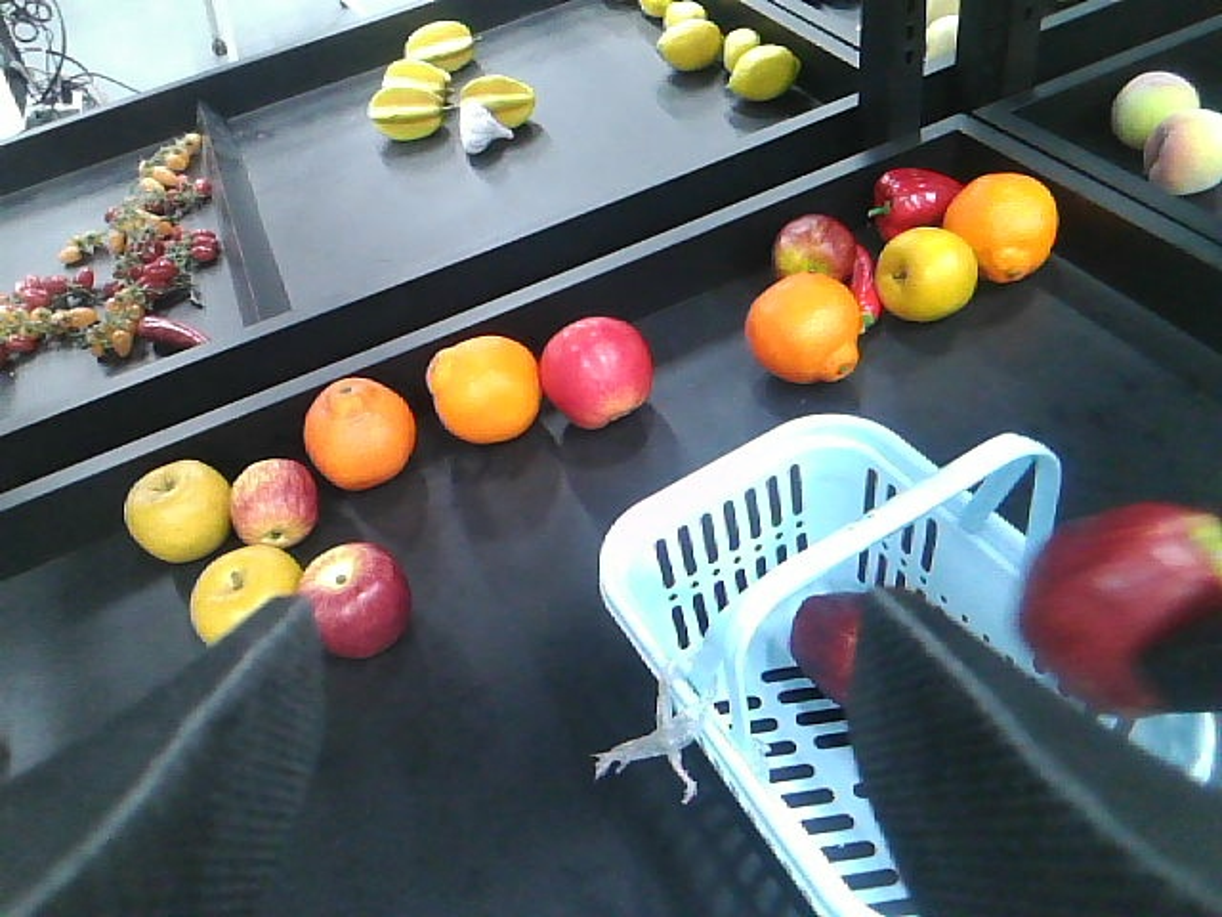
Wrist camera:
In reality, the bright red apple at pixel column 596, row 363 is 3.7 in wide.
